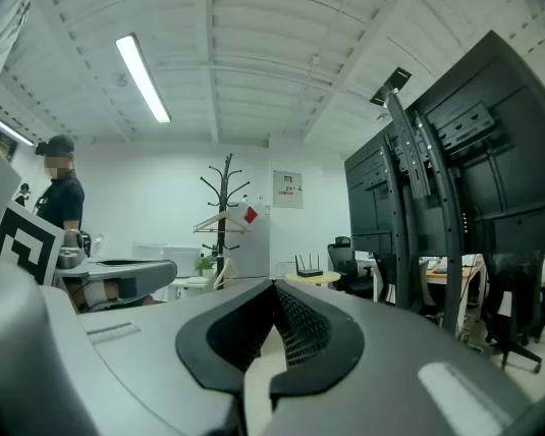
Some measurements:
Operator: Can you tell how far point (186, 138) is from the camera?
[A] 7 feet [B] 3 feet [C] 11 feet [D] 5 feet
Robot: [A] 7 feet
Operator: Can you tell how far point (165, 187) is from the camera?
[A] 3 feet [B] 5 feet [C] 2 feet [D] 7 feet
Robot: [D] 7 feet
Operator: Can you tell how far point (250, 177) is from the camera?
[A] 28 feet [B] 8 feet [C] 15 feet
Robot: [B] 8 feet
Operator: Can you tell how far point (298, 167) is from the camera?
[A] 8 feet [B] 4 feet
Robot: [A] 8 feet
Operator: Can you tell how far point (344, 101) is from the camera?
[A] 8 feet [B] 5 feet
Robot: [B] 5 feet
